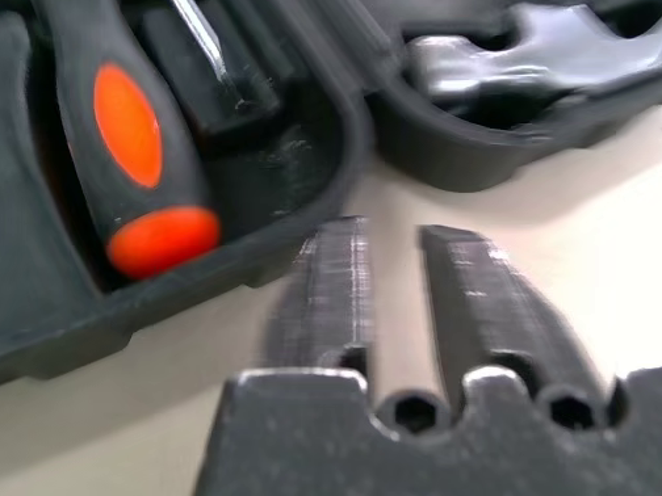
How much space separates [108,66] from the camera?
12.0cm

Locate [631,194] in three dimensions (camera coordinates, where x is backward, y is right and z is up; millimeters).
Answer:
(-146, 88, 16)

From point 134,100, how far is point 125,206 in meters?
0.027

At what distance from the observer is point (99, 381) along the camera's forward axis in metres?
0.105

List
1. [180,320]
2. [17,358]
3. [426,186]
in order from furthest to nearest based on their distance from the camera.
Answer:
[426,186] → [180,320] → [17,358]

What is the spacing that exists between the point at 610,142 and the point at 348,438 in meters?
0.145

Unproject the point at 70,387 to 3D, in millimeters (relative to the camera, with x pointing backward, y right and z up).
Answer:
(-104, -50, -27)

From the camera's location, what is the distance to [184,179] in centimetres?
10.9

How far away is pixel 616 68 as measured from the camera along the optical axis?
0.144 meters

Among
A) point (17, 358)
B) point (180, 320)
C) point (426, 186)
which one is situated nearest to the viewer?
point (17, 358)

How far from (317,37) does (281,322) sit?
0.270 feet

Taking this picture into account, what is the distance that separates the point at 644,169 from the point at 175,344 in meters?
0.142

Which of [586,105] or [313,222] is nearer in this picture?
[313,222]

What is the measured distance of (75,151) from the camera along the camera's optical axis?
0.110m

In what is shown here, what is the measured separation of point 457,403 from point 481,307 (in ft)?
0.047

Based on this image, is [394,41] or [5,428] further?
[394,41]

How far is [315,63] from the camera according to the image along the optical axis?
0.408 ft

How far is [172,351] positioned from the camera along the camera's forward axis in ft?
0.363

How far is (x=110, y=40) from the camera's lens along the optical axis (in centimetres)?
12.5

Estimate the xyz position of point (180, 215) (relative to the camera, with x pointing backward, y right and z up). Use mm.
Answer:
(-103, -29, 7)

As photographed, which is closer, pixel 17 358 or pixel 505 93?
pixel 17 358

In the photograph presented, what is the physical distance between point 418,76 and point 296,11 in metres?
0.036

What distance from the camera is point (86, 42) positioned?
4.87 inches
